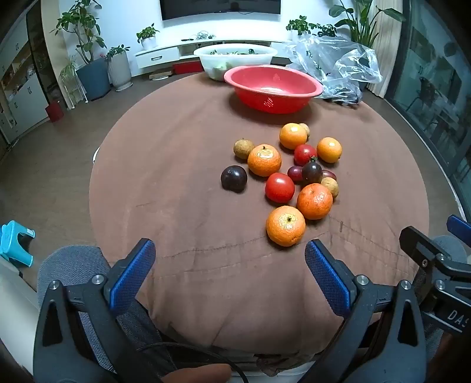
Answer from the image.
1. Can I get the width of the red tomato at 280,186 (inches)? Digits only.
1.2
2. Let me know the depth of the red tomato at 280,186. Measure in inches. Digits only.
7.2
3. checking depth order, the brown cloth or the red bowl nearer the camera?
brown cloth
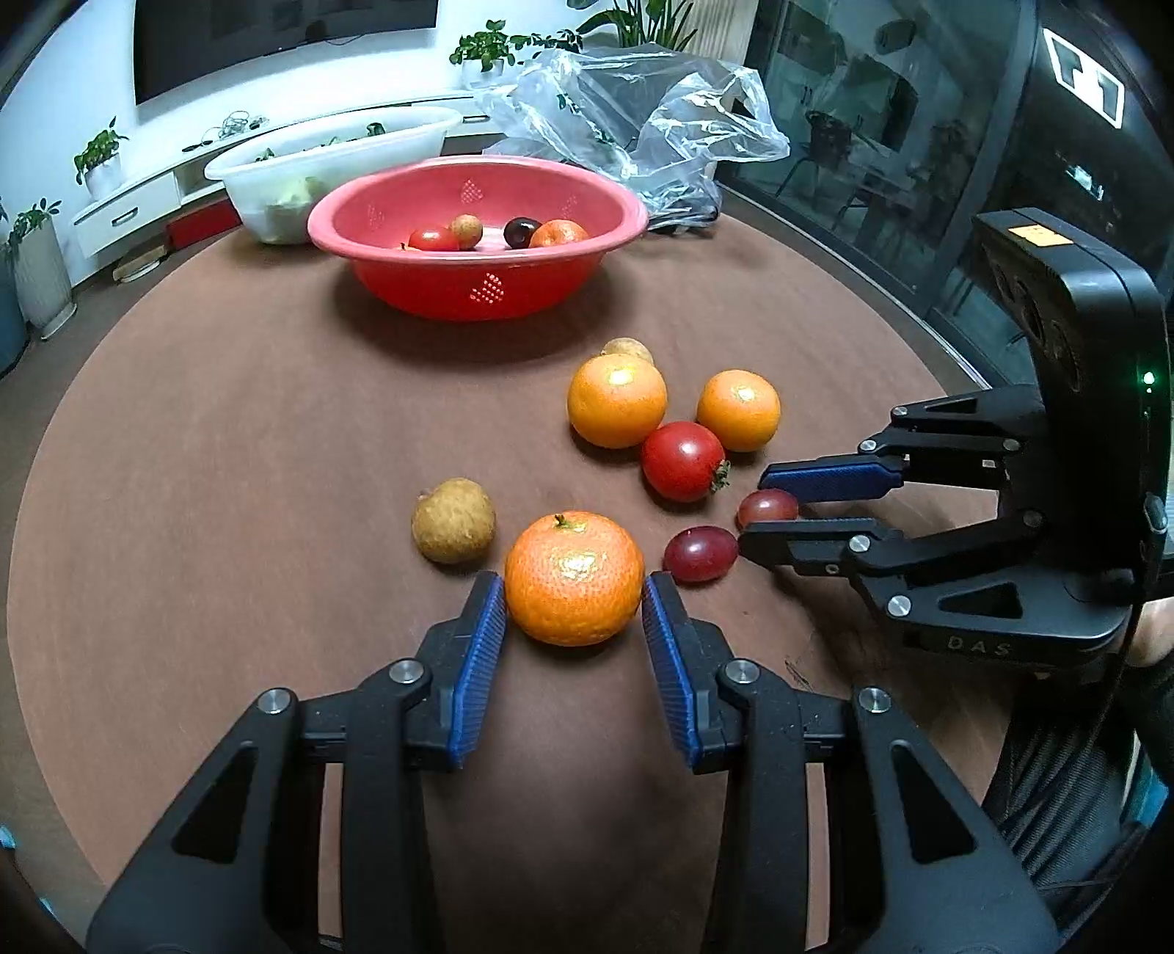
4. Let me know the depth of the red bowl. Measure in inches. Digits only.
9.4
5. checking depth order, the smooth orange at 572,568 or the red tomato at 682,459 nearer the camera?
smooth orange
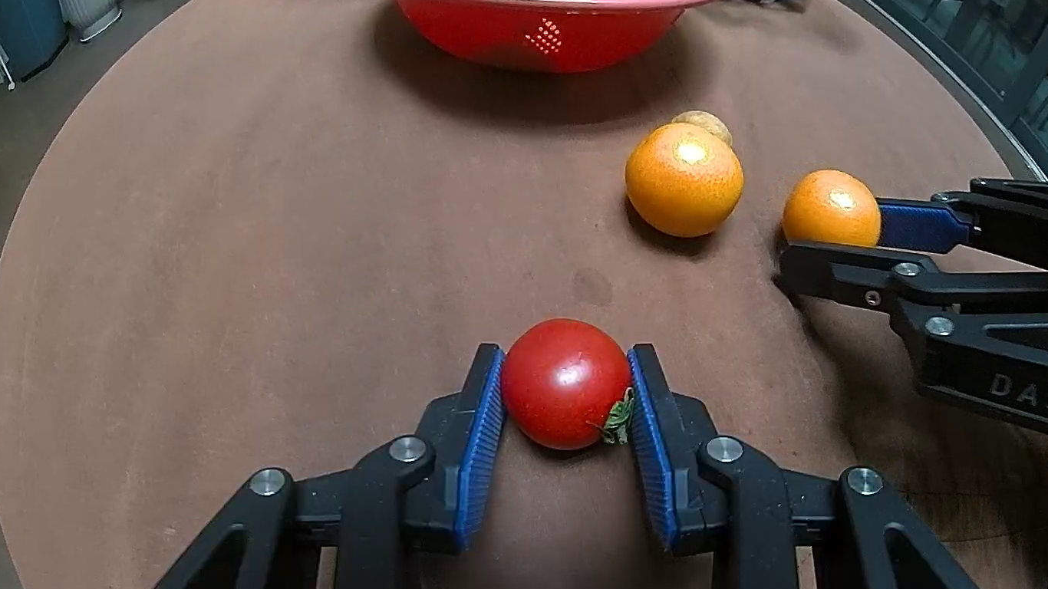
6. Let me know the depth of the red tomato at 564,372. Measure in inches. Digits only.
4.0
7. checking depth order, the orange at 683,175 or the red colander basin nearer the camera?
orange
